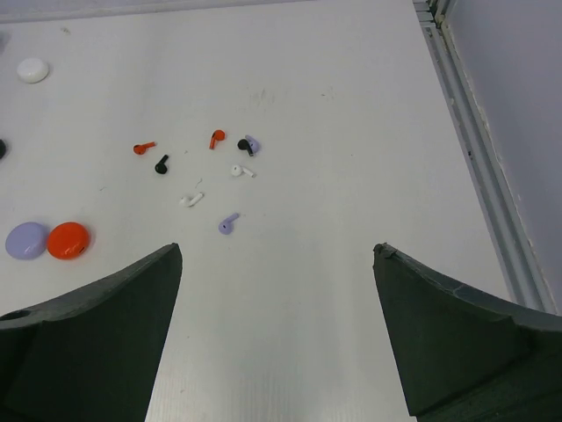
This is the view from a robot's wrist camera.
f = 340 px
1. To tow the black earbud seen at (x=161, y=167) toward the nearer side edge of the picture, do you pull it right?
no
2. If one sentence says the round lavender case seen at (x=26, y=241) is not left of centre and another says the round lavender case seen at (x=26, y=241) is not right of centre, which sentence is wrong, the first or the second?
the first
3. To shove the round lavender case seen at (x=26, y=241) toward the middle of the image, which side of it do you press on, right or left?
left
